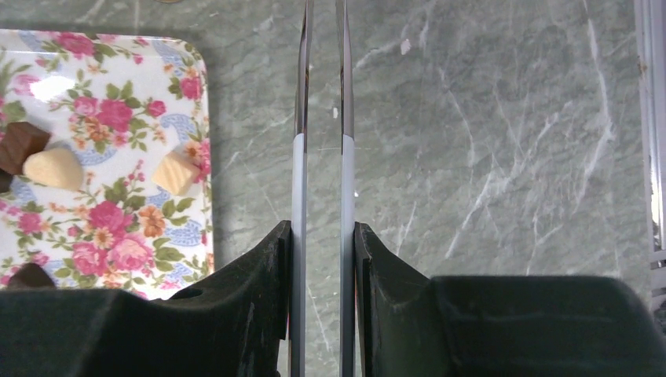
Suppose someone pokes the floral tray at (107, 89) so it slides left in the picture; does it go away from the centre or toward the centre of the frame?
away from the centre
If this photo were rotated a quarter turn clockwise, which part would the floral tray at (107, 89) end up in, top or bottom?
top
